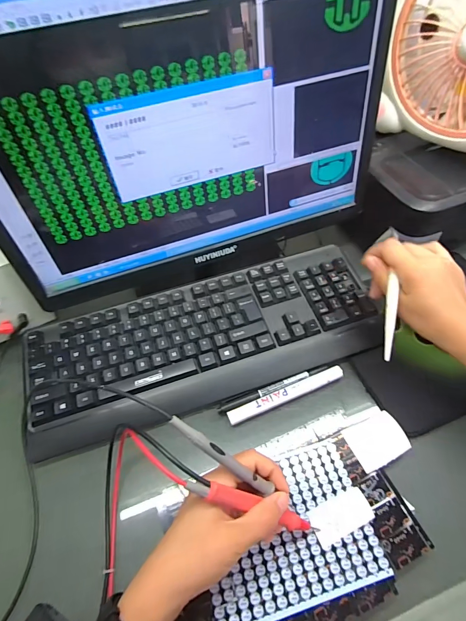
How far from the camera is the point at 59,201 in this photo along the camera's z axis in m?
0.350

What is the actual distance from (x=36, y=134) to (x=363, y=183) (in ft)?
1.250

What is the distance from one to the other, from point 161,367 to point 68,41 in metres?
0.601

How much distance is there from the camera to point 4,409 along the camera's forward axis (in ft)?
1.343

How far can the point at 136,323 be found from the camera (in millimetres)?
429

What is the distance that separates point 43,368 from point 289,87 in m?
0.406

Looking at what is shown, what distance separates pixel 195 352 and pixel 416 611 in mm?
310

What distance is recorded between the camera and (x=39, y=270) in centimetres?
38.8

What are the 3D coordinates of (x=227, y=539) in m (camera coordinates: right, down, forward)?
(-0.004, 0.169, 0.256)

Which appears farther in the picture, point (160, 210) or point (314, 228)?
point (314, 228)

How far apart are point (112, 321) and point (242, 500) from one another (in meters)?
0.260

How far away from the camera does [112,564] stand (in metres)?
0.314

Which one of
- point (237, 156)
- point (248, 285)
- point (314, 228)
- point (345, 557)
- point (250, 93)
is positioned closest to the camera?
point (345, 557)

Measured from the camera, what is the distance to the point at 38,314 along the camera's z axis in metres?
0.459

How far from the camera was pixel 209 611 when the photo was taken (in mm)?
285

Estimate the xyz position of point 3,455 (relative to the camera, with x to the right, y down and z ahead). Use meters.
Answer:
(-0.260, 0.164, 0.392)

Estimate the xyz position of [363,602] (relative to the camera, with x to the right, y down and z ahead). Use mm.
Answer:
(108, 241, 285)

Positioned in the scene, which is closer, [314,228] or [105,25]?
[314,228]

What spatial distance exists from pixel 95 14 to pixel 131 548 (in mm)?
460

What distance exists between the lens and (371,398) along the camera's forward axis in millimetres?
401

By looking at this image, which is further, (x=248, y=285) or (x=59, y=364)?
(x=248, y=285)

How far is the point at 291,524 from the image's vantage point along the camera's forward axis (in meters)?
0.296

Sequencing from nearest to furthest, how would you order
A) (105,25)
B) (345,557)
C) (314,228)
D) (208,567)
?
(208,567), (345,557), (314,228), (105,25)
